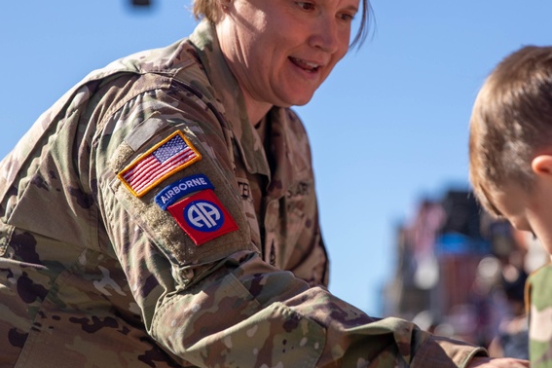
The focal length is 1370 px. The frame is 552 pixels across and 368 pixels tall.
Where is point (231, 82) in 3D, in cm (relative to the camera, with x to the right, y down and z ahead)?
(-10, -24, 322)

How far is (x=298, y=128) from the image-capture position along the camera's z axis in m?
3.64

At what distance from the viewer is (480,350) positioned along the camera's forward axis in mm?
2503

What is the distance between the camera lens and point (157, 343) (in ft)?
9.73

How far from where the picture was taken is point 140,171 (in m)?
2.67

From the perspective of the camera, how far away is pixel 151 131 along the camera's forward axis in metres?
2.70

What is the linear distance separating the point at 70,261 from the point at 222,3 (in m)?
0.73

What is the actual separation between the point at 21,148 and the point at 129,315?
467 millimetres

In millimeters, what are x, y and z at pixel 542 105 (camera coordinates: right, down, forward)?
(462, -136, 2364)

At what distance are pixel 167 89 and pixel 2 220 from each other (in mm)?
506

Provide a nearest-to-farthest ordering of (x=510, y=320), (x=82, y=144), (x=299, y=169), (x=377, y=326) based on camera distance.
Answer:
(x=377, y=326), (x=82, y=144), (x=299, y=169), (x=510, y=320)

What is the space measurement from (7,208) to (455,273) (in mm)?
77625

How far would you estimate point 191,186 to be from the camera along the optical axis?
8.60 ft

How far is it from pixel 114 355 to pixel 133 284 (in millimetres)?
348

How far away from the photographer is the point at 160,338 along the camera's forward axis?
260 cm

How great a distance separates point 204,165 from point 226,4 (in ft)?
2.28

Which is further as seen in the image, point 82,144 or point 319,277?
point 319,277

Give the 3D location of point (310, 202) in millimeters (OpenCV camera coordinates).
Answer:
(88, 49, 3523)

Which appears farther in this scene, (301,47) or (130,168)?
(301,47)

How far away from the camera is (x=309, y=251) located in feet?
11.8

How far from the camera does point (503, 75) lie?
2.47 m

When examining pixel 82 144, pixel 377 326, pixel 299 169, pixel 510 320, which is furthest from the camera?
pixel 510 320
